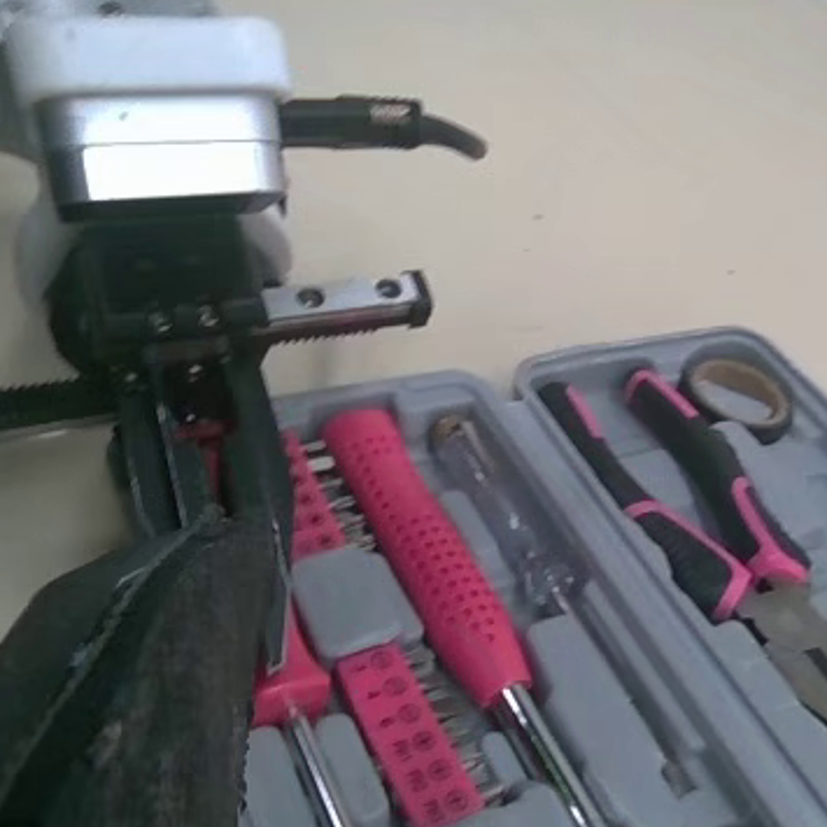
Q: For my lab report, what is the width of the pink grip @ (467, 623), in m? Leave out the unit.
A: 0.020
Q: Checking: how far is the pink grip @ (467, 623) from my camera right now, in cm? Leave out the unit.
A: 23.2
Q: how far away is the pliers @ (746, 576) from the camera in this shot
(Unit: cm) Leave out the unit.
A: 26.8
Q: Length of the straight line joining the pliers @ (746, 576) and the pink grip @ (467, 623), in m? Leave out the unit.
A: 0.087
